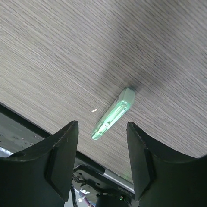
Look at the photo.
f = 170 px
As far as I can tell, the surface at (x=140, y=192) is 0.09 m from the camera.
The surface at (x=106, y=100) and the pen located at (x=114, y=114) sit about 0.03 m from each other.
Comparing the pen located at (x=114, y=114) and the surface at (x=193, y=137), the smaller distance from the camera belongs to the pen located at (x=114, y=114).
From the viewpoint of this photo, the surface at (x=169, y=124) is 0.19 m away.
